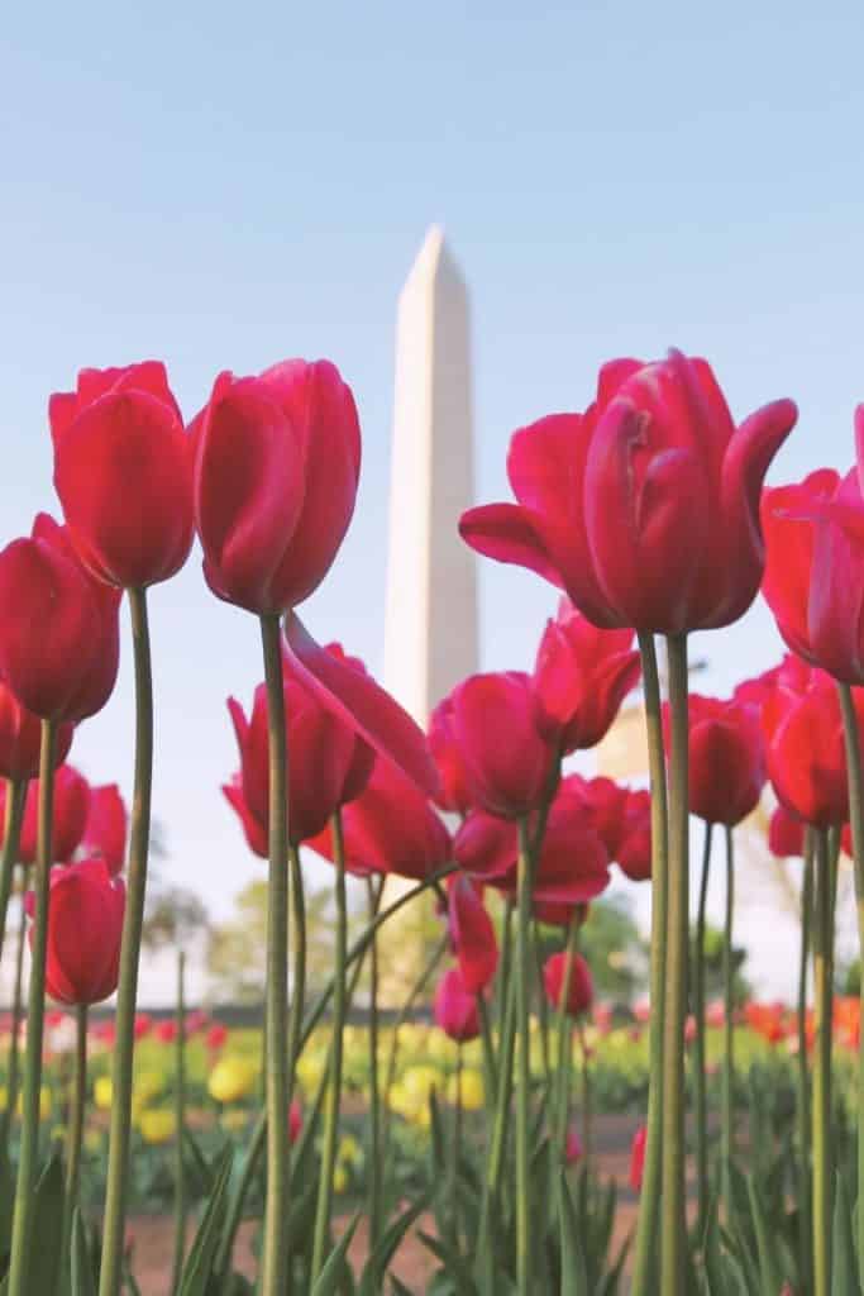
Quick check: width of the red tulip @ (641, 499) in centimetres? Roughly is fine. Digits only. 9
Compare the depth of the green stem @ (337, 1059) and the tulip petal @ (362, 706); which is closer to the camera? tulip petal
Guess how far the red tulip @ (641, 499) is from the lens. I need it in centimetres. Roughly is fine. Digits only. 61
